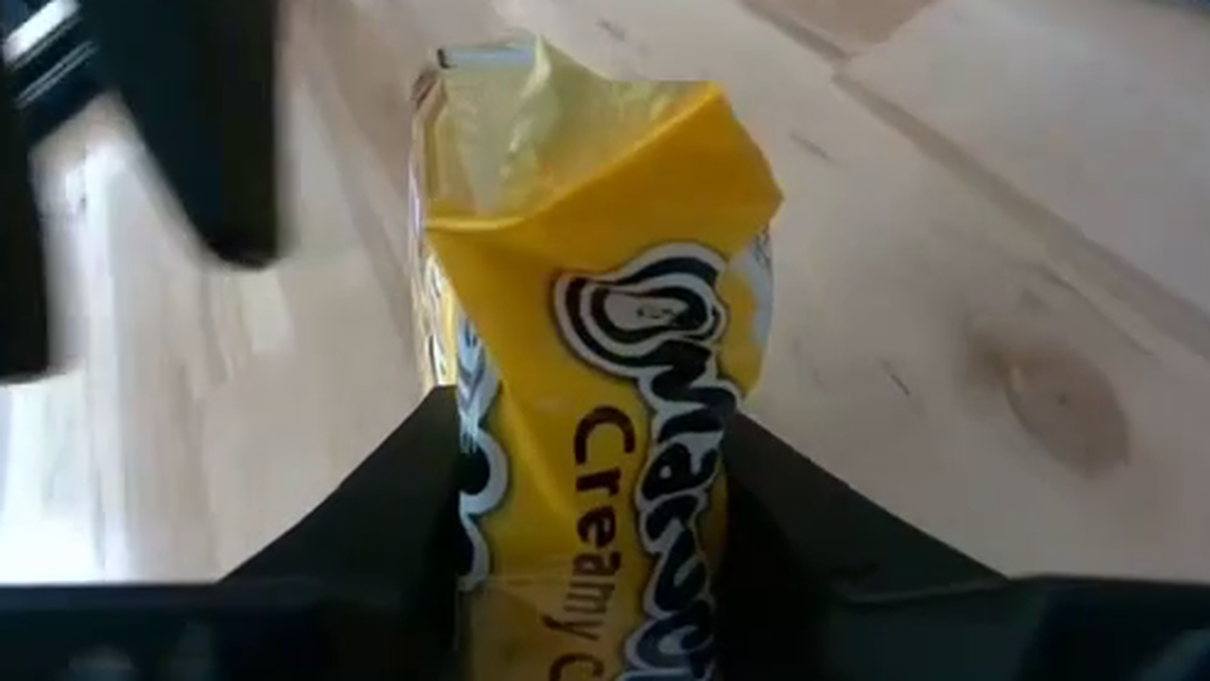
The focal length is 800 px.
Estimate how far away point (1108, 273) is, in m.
0.159
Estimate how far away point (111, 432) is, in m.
0.288
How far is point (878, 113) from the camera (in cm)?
20.3
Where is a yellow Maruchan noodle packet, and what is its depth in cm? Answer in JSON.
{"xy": [589, 265], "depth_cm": 6.6}
